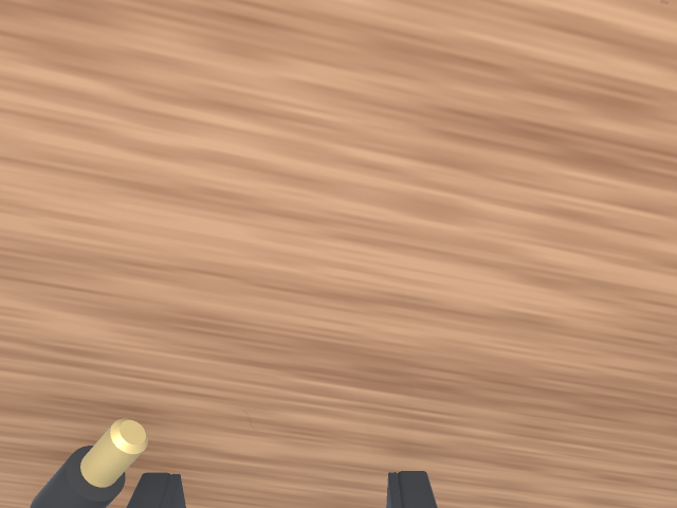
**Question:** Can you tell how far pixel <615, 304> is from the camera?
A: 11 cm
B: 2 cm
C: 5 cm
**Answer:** A

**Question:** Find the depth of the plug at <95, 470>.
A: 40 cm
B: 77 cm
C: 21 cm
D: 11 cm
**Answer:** D

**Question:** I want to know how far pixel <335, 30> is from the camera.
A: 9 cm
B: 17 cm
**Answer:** A

